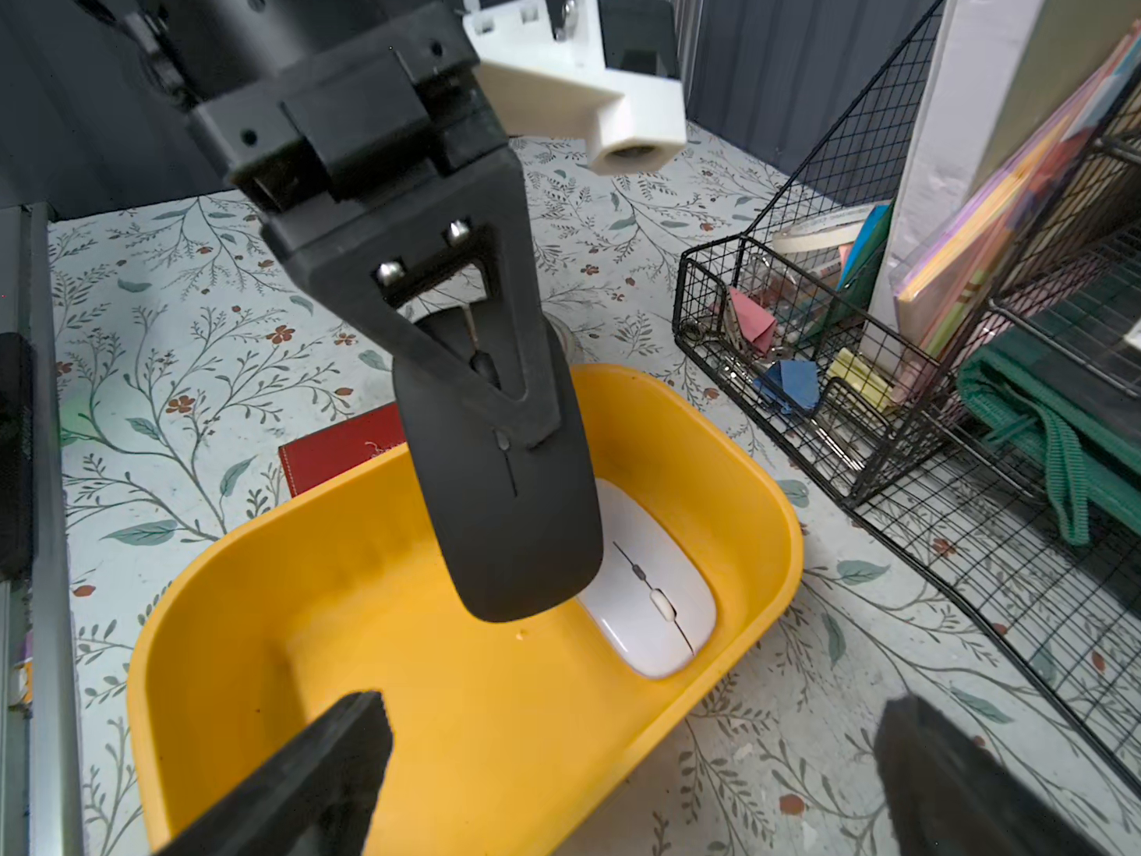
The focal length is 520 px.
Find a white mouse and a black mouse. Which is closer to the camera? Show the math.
White mouse: at (648, 603), depth ≈ 24.8 cm
Black mouse: at (513, 502), depth ≈ 17.5 cm
Depths: 17.5 < 24.8
Answer: black mouse
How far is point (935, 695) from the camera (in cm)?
25.6
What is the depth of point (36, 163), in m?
0.465
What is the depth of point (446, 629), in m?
0.255
